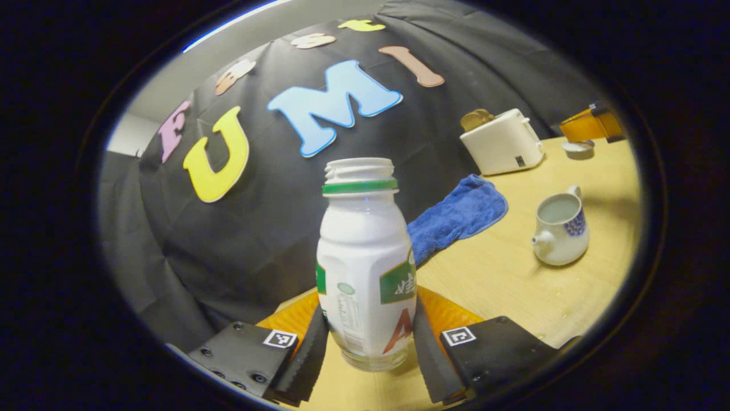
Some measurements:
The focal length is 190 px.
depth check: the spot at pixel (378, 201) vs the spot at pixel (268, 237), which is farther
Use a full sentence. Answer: As for the spot at pixel (378, 201) and the spot at pixel (268, 237), the farther away is the spot at pixel (268, 237).
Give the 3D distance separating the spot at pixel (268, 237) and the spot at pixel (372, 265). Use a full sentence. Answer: Measured in 3D, the distance from the spot at pixel (268, 237) to the spot at pixel (372, 265) is 41.5 cm.
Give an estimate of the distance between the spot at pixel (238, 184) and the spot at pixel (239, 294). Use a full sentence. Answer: The actual distance between the spot at pixel (238, 184) and the spot at pixel (239, 294) is close to 39.1 cm.
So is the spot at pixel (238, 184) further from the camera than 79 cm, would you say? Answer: No
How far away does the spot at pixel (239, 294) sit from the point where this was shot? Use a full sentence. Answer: The spot at pixel (239, 294) is at a depth of 40.8 cm.
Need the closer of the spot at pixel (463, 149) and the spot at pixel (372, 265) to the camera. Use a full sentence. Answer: When the spot at pixel (463, 149) and the spot at pixel (372, 265) are compared by distance to the camera, the closer is the spot at pixel (372, 265).
